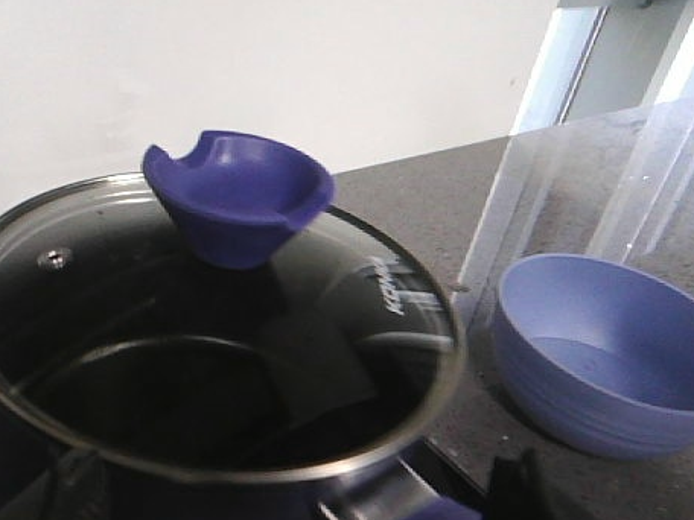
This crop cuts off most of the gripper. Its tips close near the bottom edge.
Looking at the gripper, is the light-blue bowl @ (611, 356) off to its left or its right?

right

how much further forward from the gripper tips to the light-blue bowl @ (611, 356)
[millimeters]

346

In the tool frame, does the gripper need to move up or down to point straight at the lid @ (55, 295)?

down

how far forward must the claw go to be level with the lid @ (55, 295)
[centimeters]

14.9

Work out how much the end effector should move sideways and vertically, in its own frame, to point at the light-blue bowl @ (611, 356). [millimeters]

right: 207, down: 140

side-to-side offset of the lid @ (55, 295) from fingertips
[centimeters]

left: 8.3

